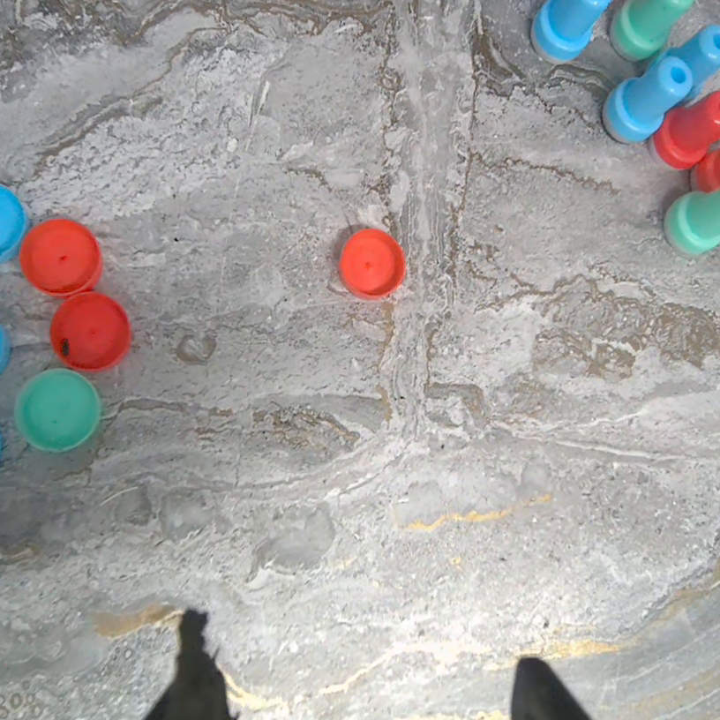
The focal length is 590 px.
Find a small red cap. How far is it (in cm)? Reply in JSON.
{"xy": [90, 324], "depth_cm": 20.9}
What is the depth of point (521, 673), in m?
0.09
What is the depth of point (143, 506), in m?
0.21
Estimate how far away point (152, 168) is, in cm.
22.8
